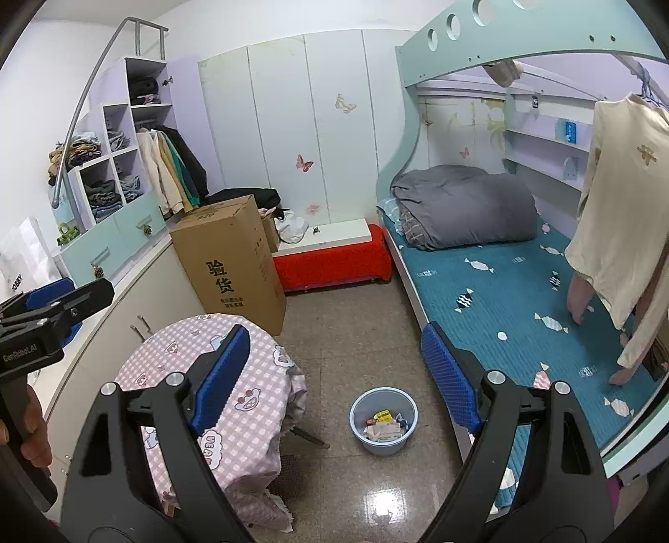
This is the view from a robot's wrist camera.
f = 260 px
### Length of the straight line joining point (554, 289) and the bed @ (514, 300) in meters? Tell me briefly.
roughly 0.26 meters

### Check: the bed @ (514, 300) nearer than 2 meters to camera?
Yes.

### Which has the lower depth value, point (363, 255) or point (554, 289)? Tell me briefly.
It's point (554, 289).

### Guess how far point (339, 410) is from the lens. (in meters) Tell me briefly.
The camera is 1.07 meters from point (339, 410).

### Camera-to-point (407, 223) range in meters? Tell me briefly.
1.38 meters, roughly.

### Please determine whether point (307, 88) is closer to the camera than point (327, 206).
Yes.

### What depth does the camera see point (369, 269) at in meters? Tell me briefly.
About 1.77 meters from the camera.

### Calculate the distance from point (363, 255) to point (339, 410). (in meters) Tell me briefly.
Roughly 0.99 meters.

